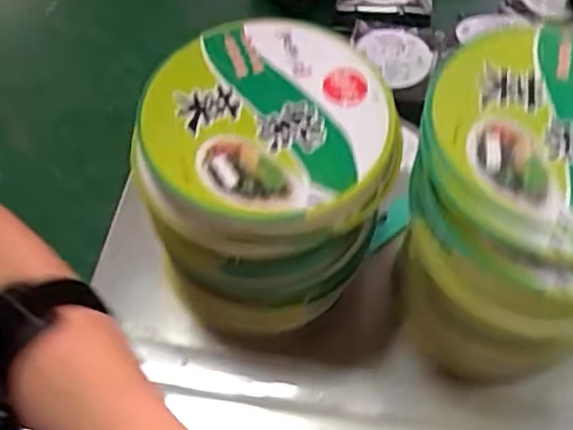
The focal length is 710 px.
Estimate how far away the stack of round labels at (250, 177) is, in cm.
44.3
